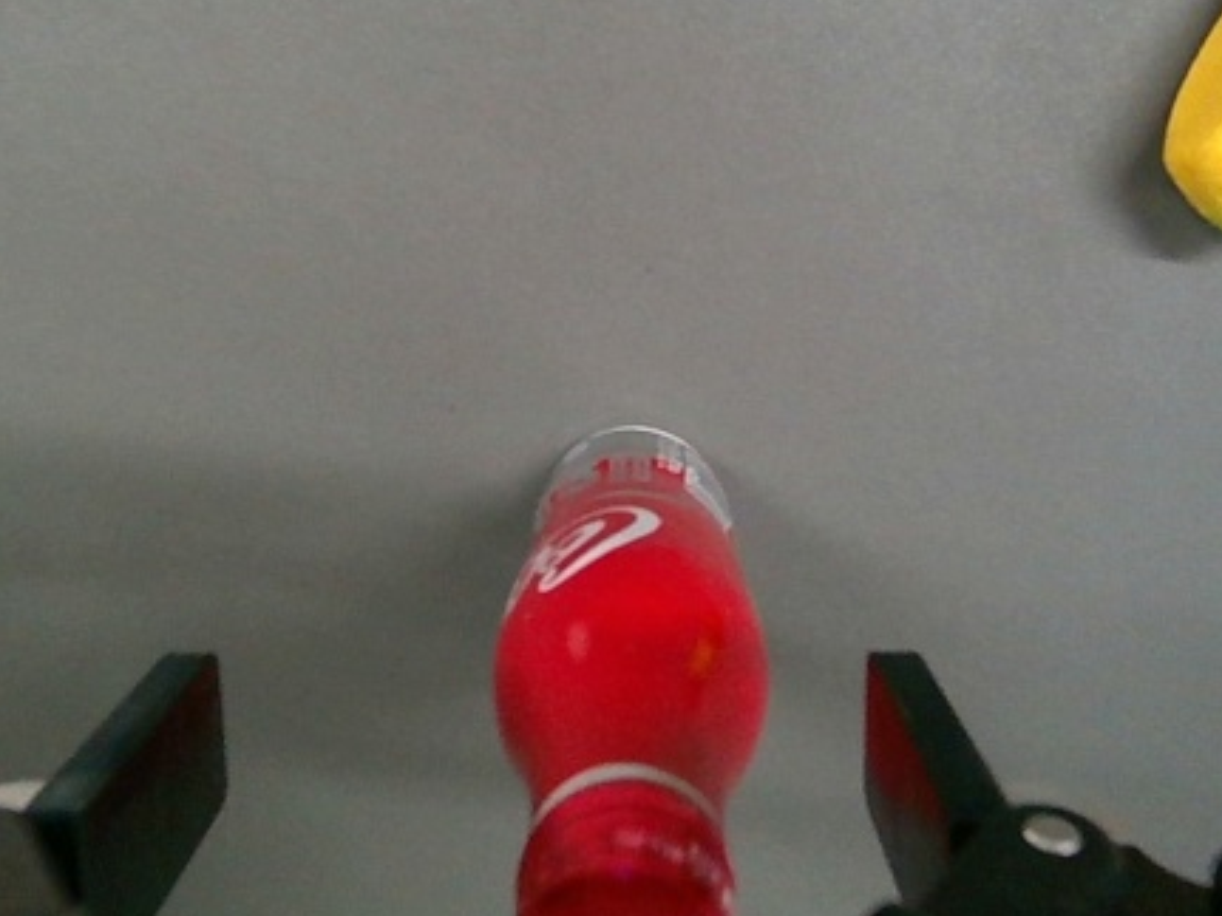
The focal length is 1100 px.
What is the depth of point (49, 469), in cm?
31.1
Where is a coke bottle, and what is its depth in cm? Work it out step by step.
Location: (628, 673)
Edge pixels: (494, 703), (766, 703)
Size in pixels = 766 - 494 = 272 px
Real size ~ 4.7 cm
Distance from the camera = focal length * real size / size in pixels = 1100 * 4.7 / 272 = 19.0 cm
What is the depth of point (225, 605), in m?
0.313
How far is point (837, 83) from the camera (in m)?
0.296
